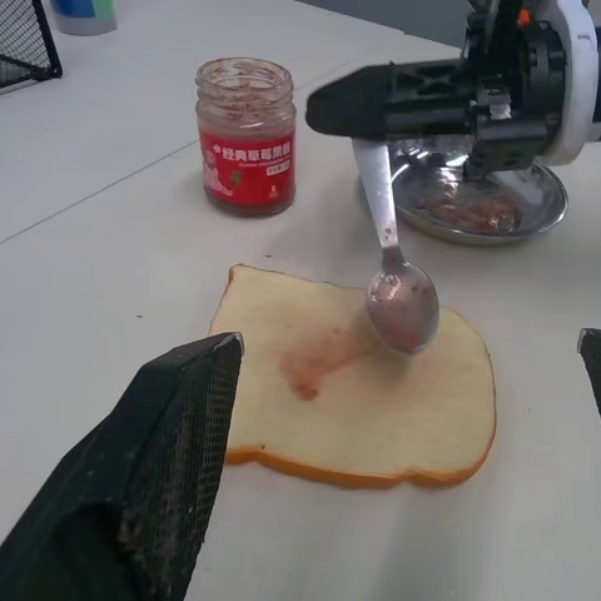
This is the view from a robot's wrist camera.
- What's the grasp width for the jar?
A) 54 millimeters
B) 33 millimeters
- A
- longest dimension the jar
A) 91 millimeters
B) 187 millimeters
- A
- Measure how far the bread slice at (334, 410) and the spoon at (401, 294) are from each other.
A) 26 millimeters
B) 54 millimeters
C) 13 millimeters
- B
